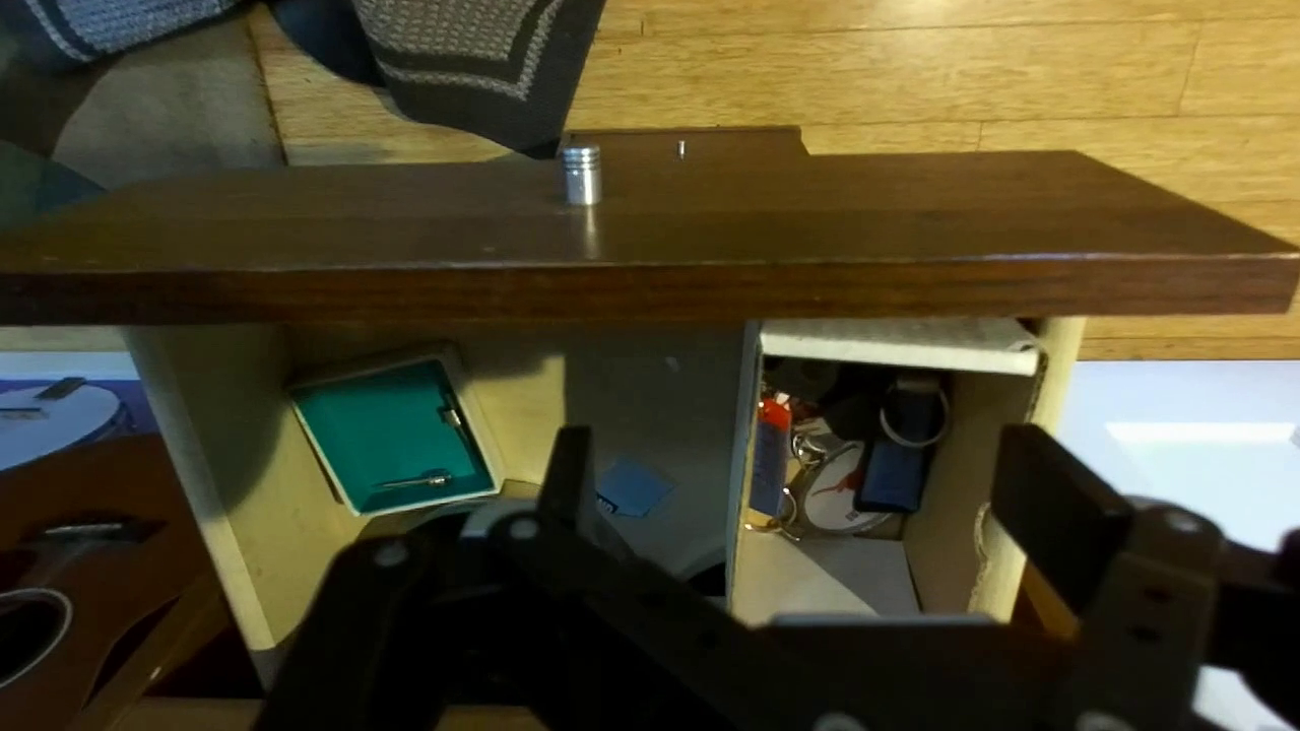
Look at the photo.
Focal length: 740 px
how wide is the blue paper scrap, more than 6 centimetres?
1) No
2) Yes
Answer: 1
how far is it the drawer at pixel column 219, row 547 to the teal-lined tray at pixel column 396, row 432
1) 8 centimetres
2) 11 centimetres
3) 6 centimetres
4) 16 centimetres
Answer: 1
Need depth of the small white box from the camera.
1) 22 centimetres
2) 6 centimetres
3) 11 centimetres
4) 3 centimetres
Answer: 1
